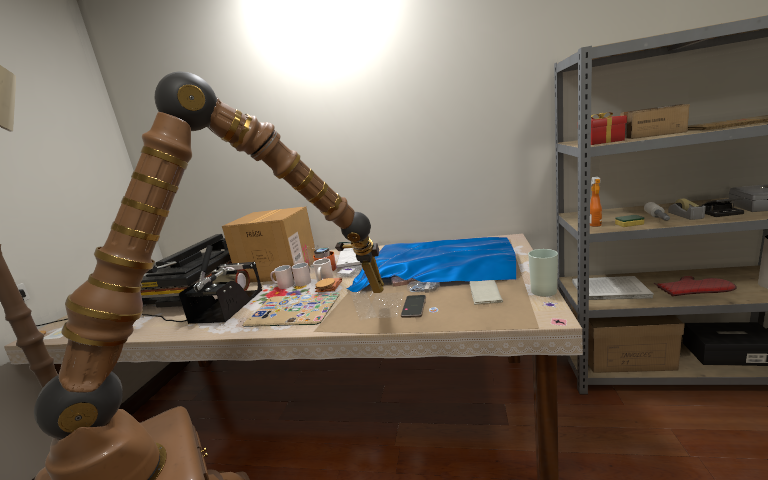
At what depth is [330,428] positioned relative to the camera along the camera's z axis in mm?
1867

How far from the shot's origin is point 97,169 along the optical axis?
7.017ft

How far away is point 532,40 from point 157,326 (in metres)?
2.151

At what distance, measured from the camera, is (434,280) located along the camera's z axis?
1513 mm

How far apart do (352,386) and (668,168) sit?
2050 mm

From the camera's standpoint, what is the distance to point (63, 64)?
6.567 feet

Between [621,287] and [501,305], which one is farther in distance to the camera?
[621,287]

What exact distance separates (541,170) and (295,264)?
136.5 cm

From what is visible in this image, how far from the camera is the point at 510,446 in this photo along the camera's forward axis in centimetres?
161.1

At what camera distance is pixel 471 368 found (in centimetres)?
215.6

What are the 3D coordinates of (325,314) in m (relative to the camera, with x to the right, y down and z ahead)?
(-0.226, 0.288, 1.405)

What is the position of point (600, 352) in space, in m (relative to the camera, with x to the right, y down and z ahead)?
(1.066, 0.554, 1.793)

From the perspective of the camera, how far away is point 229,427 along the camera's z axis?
1.980 meters

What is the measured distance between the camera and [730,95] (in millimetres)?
1684

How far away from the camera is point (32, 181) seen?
1.808m

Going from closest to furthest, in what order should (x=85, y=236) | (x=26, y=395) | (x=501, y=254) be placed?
(x=501, y=254)
(x=26, y=395)
(x=85, y=236)

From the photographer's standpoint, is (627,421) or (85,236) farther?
(85,236)

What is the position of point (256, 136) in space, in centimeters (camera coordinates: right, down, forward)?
(-31.3, -25.4, 89.3)

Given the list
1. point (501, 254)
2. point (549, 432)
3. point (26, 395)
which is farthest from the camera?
point (26, 395)

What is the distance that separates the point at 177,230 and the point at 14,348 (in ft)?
3.451

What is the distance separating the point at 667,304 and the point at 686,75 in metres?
1.064

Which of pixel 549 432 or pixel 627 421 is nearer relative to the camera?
pixel 549 432

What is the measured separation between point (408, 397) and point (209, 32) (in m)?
2.301
